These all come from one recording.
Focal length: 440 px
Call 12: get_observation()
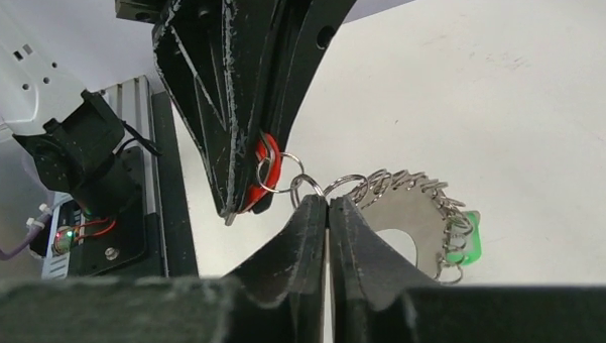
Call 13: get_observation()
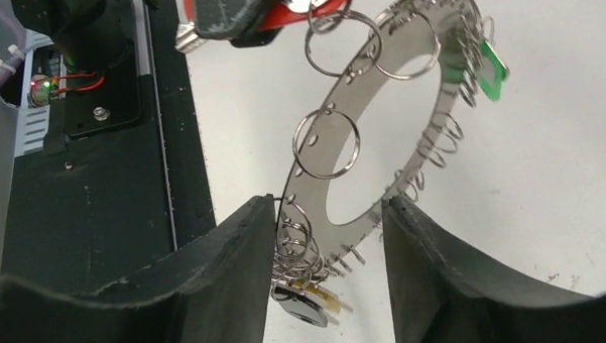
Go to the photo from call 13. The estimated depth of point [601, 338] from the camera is 0.035 metres.
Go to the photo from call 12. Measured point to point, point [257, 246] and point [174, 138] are 0.258 metres apart.
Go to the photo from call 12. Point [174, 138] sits 0.633 metres from the camera.
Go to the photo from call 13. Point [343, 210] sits 0.357 metres from the camera.
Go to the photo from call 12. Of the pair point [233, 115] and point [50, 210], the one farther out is point [50, 210].
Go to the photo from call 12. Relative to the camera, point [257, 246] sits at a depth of 0.452 metres.
